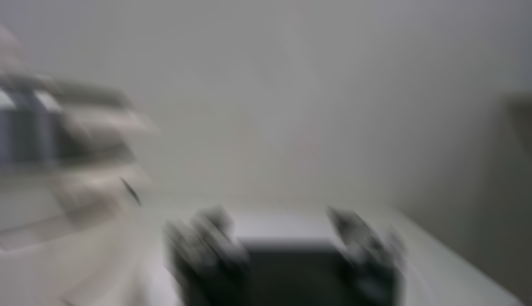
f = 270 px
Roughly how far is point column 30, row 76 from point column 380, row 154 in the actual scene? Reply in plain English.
Best guess: 61.2 cm.
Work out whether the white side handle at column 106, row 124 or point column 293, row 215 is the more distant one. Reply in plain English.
Point column 293, row 215 is deeper.
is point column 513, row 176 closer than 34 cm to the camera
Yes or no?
No.
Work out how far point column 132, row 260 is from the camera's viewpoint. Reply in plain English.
About 37.0 cm.
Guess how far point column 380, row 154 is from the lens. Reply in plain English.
Maybe 62.7 cm.
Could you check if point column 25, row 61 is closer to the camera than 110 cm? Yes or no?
Yes.
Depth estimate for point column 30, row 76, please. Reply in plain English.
22.8 cm, roughly.
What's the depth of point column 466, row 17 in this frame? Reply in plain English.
Somewhere near 58.5 cm.
